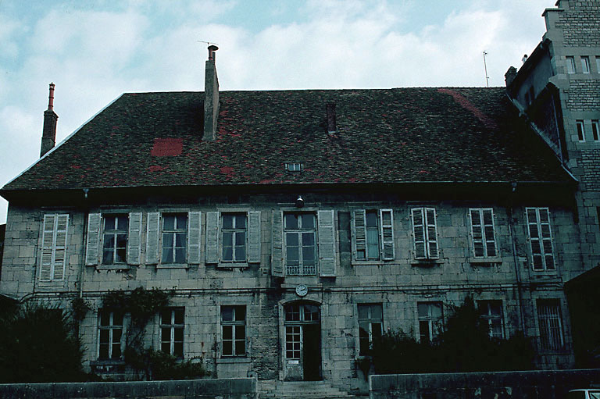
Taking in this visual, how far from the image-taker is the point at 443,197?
20438 millimetres

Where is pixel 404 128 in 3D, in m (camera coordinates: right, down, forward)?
(3.78, -2.58, 23.31)

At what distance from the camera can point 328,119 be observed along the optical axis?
23062 mm

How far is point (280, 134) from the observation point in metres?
23.0

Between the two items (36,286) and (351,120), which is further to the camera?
(351,120)

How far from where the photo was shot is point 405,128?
2331 centimetres

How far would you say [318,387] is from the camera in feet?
61.2

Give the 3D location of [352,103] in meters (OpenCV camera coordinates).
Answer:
(2.07, -3.77, 25.22)

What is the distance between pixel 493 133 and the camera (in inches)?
904

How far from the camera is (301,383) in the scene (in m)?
18.7

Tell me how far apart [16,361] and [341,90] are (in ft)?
51.9

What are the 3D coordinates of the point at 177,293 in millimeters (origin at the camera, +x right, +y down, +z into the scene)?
(-3697, 2858, 19453)

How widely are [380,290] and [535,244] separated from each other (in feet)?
16.8

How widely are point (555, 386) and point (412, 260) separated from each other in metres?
6.36

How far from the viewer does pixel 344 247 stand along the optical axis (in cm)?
1998

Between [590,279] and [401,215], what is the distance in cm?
575

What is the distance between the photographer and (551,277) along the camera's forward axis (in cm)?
1992

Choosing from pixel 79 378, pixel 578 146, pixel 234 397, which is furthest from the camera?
pixel 578 146

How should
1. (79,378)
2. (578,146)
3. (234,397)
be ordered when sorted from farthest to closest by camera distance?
(578,146), (79,378), (234,397)

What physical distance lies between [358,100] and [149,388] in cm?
1494

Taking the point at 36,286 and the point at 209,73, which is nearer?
the point at 36,286

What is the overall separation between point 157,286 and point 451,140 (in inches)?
438
